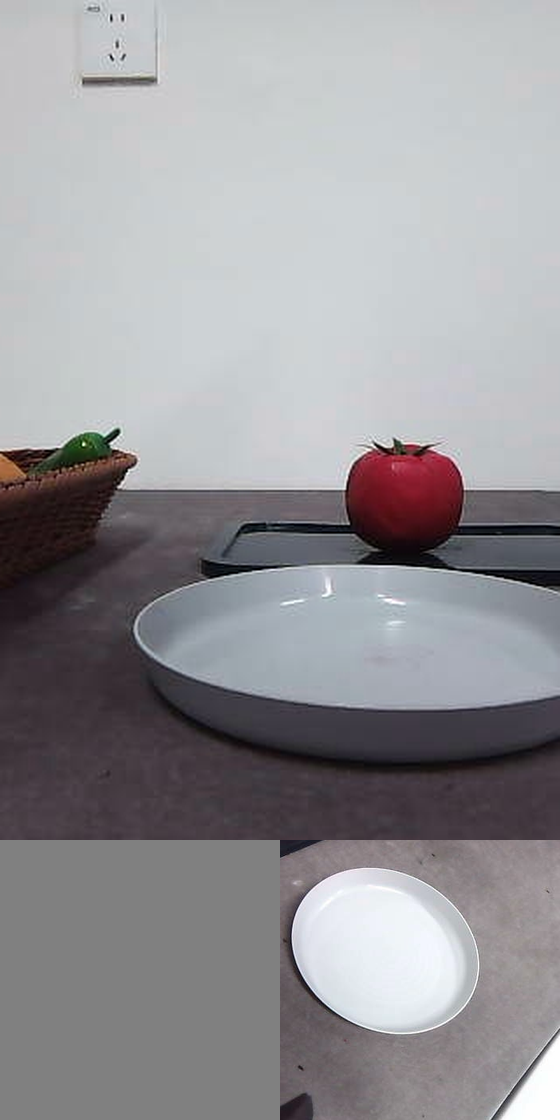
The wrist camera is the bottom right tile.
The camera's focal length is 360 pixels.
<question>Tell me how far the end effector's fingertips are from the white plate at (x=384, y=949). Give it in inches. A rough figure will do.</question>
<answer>About 11 in.</answer>
